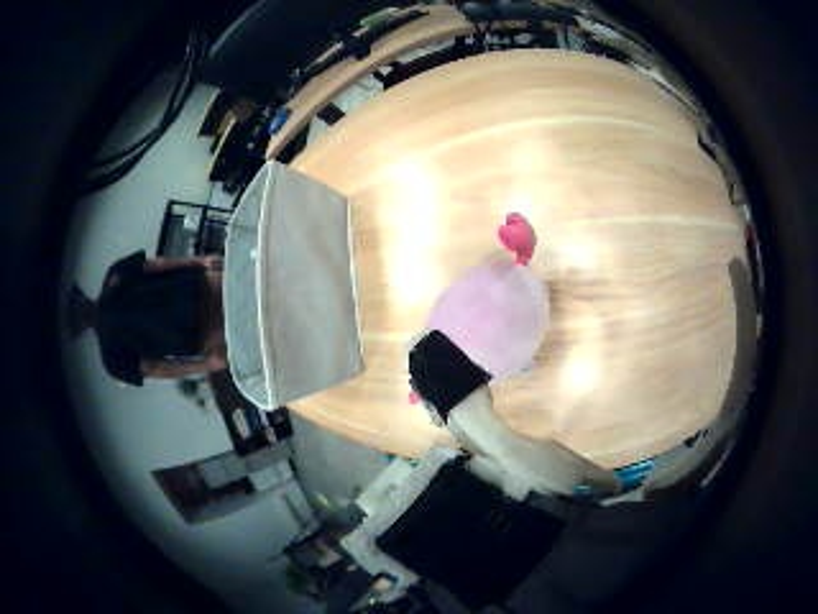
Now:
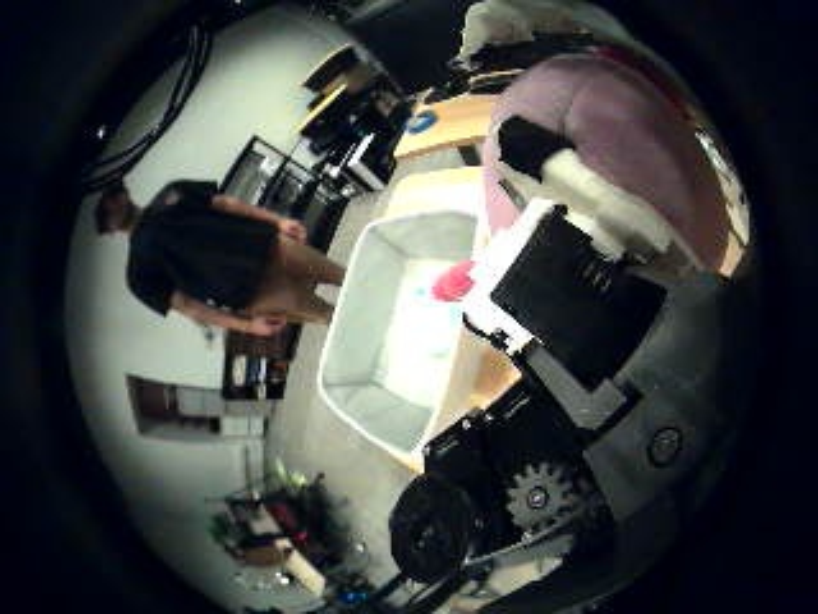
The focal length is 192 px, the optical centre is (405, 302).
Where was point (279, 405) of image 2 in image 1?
[294, 440]
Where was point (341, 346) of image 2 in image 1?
[241, 336]
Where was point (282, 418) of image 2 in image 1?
[302, 451]
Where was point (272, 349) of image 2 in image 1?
hidden
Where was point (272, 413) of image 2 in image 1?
[291, 451]
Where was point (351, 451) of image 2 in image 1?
[370, 454]
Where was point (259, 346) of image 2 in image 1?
hidden
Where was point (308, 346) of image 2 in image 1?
hidden
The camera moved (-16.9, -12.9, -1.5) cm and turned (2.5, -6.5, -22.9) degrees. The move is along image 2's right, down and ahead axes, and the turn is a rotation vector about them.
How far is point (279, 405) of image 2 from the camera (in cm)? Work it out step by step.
Same point in image 1: (294, 440)
Lens distortion: too large to triangulate
Depth ~ 211.5 cm
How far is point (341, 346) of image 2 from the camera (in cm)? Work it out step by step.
Same point in image 1: (241, 336)
Lens distortion: too large to triangulate
Depth ~ 35.6 cm
